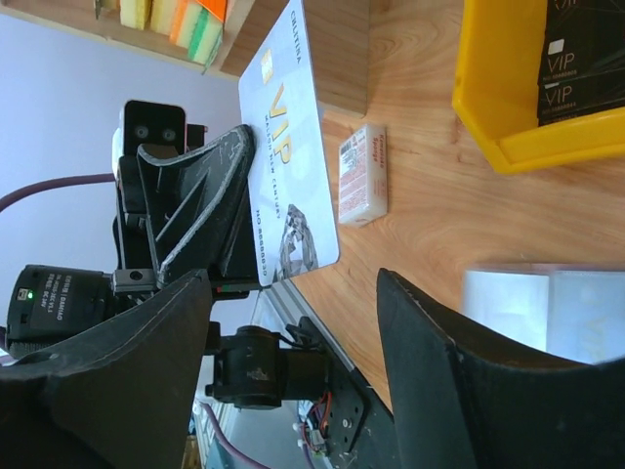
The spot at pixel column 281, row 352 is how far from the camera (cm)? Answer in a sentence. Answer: The spot at pixel column 281, row 352 lies at roughly 50.8 centimetres from the camera.
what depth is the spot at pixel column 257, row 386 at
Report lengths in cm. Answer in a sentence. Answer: From the viewpoint of this photo, the spot at pixel column 257, row 386 is 45.5 centimetres away.
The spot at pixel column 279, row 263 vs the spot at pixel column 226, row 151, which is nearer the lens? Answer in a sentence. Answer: Weighing the spot at pixel column 279, row 263 against the spot at pixel column 226, row 151 for camera distance, the nearer is the spot at pixel column 279, row 263.
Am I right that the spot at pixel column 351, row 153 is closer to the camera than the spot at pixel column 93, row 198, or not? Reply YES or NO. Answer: YES.
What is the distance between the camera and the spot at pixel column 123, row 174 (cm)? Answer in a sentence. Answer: The distance between the lens and the spot at pixel column 123, row 174 is 23.1 centimetres.
